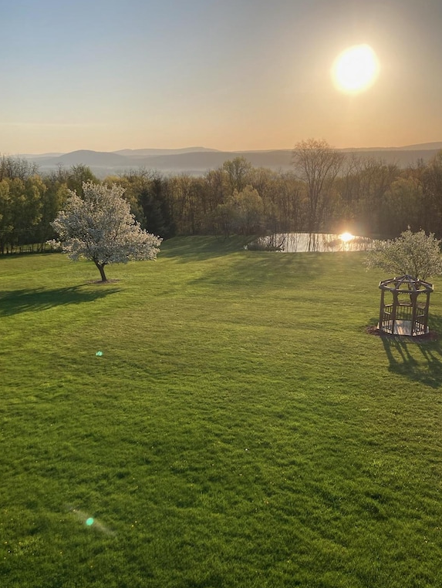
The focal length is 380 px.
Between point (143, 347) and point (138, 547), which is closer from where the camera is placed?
point (138, 547)

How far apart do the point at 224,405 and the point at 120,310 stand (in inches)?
632

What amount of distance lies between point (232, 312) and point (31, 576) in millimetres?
21415

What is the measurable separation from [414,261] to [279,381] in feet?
59.3

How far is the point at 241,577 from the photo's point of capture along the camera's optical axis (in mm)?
7996

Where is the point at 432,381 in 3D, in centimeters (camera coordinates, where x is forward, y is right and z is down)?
(1711, 946, 390)

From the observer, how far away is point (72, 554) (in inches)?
335

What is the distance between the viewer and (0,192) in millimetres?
67613

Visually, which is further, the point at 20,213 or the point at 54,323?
the point at 20,213

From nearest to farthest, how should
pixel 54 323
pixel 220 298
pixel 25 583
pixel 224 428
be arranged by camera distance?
pixel 25 583
pixel 224 428
pixel 54 323
pixel 220 298

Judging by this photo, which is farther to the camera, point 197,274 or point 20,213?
point 20,213

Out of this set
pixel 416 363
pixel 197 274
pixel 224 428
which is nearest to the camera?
pixel 224 428

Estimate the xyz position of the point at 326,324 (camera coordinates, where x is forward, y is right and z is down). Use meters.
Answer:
(25.21, 6.97, 2.04)

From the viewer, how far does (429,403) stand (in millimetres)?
15069

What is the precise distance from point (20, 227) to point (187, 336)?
62374mm

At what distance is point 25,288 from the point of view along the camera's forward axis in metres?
37.0

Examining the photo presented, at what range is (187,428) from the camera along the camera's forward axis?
13192mm

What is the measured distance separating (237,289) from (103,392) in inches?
881

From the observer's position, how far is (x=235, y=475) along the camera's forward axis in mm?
10984

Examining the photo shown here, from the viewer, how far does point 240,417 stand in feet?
45.7

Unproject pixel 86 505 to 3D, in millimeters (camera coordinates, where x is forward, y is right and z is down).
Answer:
(9866, -3523, 5537)

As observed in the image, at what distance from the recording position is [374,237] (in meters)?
72.7

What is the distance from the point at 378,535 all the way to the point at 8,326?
77.1ft
